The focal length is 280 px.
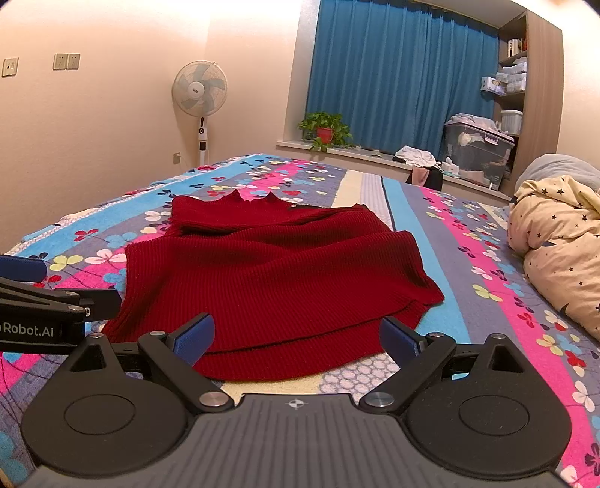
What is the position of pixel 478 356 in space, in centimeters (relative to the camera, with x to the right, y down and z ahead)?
(5.8, 3.3, 7.2)

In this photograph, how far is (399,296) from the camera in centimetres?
42.0

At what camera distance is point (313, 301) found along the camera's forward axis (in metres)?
0.388

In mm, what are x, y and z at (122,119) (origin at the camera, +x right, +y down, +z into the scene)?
(-1105, -832, 1379)

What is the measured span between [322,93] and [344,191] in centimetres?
185.5

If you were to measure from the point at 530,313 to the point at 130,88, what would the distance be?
216.7cm

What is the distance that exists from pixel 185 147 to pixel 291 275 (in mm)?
2107

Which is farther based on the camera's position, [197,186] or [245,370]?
[197,186]

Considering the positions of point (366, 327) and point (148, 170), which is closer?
point (366, 327)

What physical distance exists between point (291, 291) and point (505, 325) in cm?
40.3

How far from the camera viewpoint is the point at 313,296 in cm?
39.9

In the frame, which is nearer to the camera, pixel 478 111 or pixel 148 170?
pixel 148 170

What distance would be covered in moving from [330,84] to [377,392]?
2824 millimetres

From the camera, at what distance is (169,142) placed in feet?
6.266

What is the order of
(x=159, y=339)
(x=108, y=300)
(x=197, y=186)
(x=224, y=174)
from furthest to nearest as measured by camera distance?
(x=224, y=174), (x=197, y=186), (x=108, y=300), (x=159, y=339)

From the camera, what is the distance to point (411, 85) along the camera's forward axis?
213.7 centimetres

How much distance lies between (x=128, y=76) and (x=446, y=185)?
235.4cm

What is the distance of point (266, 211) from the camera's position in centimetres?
67.8

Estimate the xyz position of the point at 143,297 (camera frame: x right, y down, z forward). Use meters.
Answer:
(-0.179, 0.053, 0.290)

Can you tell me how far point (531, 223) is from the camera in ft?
1.918

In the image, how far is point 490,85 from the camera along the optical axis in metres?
1.824

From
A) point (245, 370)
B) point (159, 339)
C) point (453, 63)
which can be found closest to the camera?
point (159, 339)

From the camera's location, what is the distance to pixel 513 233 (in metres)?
0.677
